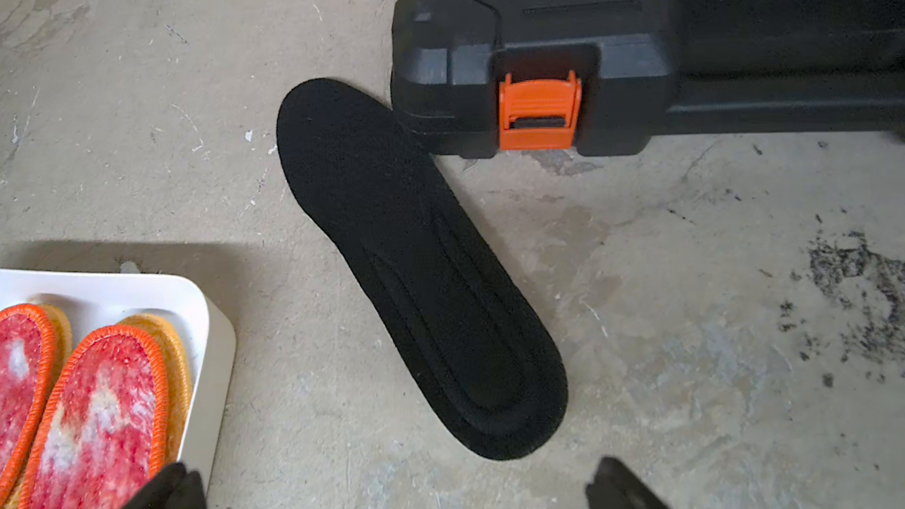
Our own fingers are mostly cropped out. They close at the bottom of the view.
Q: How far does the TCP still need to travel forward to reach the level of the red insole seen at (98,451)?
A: That'd be 9.5 cm.
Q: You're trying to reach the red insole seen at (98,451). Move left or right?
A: The answer is left.
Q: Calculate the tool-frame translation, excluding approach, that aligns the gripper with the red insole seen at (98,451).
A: Move 14.3 cm to the left and 11.1 cm down.
